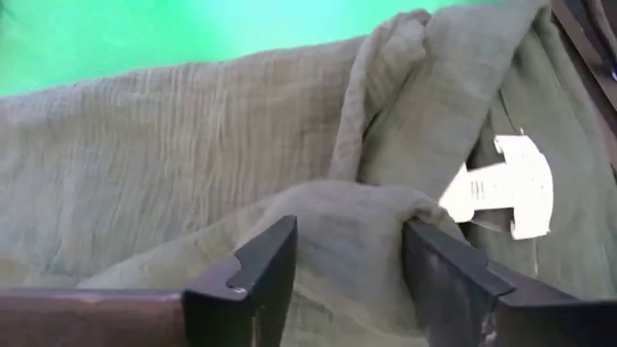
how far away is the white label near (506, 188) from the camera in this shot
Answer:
It's roughly 0.129m from the lens.
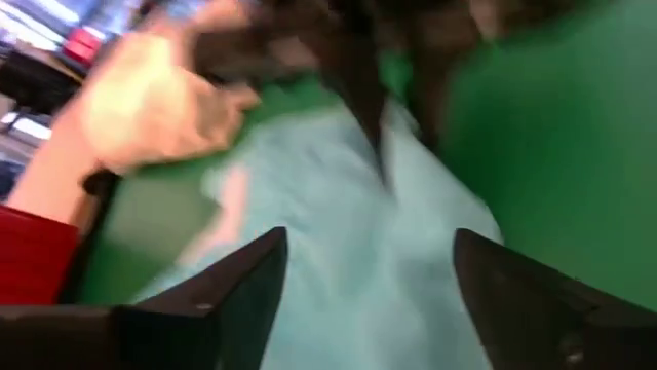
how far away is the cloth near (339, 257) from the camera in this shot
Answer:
It's roughly 0.228m from the lens.
